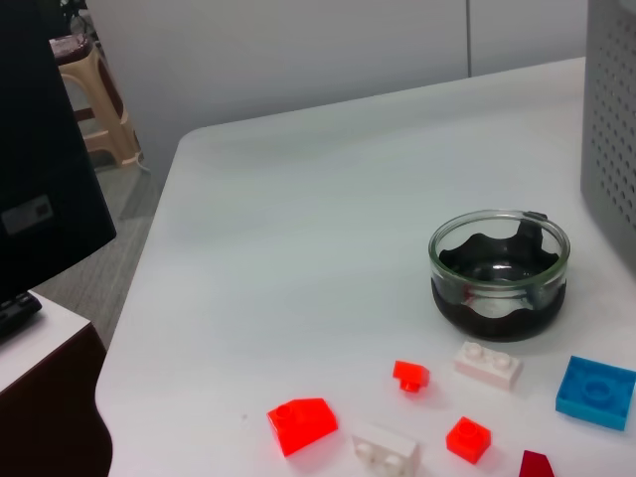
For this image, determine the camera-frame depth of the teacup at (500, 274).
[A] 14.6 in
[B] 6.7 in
[A]
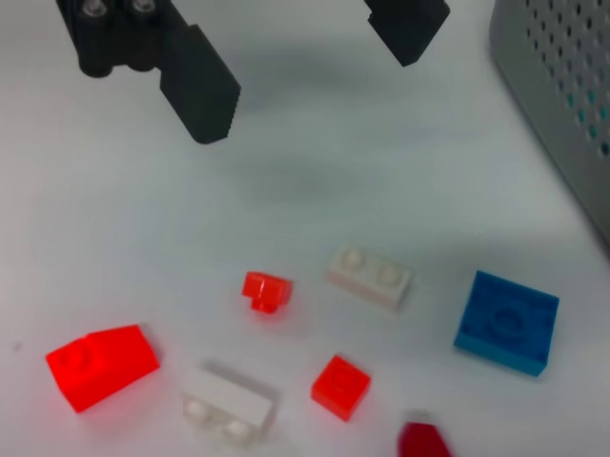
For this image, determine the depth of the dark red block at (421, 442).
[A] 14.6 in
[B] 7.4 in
[B]
